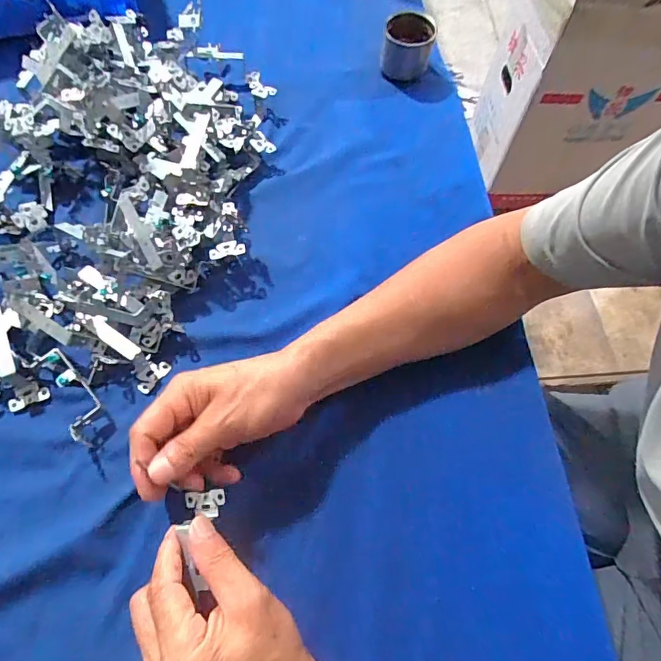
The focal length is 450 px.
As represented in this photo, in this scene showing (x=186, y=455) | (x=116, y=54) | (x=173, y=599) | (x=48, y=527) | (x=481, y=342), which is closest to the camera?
(x=173, y=599)

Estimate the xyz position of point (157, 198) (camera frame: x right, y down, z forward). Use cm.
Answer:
(-17.4, -13.0, 45.3)

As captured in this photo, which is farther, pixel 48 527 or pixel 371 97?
pixel 371 97

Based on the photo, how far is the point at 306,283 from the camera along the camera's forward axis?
1.496 ft

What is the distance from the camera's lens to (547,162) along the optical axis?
115.5 centimetres

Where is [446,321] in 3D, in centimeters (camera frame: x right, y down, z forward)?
(9.6, -0.6, 38.8)

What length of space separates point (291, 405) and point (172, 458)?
0.094 meters

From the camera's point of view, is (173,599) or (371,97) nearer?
(173,599)

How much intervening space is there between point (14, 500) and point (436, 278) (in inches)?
15.14

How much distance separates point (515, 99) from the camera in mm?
1096

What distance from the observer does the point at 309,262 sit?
1.541 feet

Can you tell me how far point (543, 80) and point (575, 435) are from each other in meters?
0.798

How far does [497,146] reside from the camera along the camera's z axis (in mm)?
1145

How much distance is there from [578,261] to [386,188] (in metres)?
0.244

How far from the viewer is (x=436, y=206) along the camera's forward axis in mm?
522

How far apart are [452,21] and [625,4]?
4.094 feet

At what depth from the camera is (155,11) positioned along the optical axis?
61.8 centimetres

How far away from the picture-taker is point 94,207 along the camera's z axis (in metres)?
0.470

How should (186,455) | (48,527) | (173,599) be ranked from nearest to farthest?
(173,599) < (186,455) < (48,527)

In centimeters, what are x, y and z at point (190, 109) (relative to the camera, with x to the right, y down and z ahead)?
(-15.0, -23.3, 49.0)

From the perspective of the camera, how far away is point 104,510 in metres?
0.336

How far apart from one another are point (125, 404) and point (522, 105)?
1.061 m

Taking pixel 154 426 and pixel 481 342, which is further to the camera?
pixel 481 342
